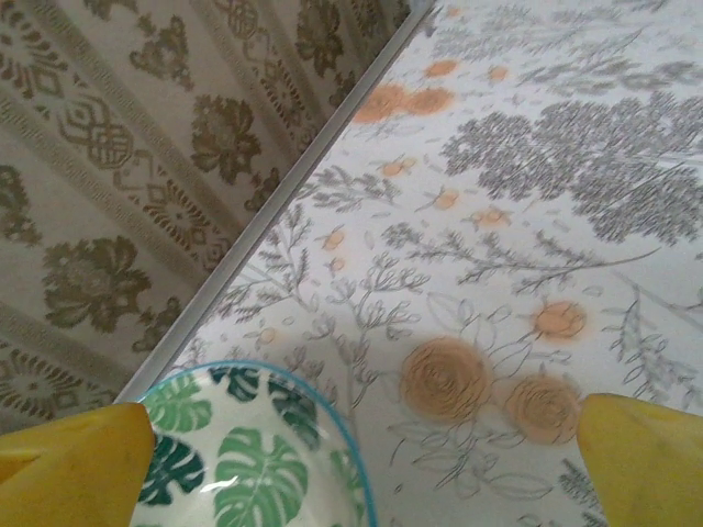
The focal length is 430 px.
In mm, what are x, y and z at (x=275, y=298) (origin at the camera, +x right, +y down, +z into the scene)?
(-46, 19, 244)

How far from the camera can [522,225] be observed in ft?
0.714

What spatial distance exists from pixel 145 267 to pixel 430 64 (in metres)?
0.261

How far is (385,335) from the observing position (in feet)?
0.681

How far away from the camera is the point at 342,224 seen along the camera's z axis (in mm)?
260

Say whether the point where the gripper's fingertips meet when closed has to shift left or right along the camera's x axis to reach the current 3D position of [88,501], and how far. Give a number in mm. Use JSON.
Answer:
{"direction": "left", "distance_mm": 49}

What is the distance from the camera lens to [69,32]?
0.763 ft

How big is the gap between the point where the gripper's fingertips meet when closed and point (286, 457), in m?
0.093

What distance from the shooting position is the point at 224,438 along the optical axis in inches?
6.80

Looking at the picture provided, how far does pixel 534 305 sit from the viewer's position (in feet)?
0.627

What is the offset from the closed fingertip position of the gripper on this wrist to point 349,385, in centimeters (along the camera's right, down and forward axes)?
(-0.4, 2.2, 10.5)

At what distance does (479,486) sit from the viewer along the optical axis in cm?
15.8

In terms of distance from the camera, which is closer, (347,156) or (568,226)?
(568,226)

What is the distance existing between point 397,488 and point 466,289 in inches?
3.69

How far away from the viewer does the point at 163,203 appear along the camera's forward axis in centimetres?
30.1

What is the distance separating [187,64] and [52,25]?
0.080 meters

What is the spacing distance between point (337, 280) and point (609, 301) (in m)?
0.131

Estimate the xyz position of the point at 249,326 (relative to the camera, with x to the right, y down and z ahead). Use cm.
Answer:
(-5.9, 3.5, 23.9)

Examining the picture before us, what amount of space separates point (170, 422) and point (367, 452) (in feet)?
0.263

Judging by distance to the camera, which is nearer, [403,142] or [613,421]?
[613,421]

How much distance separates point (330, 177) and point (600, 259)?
6.70 inches

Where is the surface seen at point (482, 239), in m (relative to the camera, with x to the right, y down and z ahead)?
(0.066, -0.013, 0.221)

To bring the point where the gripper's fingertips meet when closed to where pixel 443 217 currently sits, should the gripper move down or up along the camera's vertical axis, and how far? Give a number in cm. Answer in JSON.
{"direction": "up", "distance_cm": 6.0}

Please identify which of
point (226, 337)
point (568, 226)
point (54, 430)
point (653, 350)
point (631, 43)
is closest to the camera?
point (54, 430)

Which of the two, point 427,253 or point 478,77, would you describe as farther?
point 478,77

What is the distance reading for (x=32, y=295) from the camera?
248mm

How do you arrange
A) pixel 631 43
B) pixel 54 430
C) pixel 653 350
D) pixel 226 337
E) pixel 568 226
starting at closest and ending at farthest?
pixel 54 430 → pixel 653 350 → pixel 568 226 → pixel 226 337 → pixel 631 43
